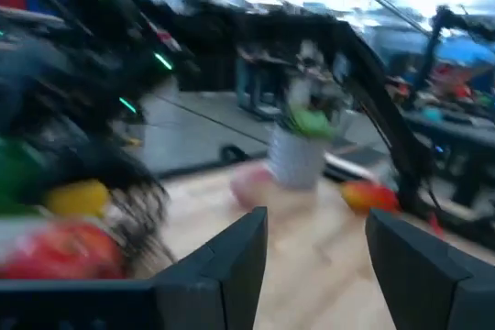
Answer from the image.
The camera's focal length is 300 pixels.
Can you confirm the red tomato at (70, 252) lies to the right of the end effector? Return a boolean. false
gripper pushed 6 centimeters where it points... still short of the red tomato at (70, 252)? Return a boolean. true
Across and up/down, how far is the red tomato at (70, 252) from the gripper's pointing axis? left 19.5 centimeters, then down 9.5 centimeters
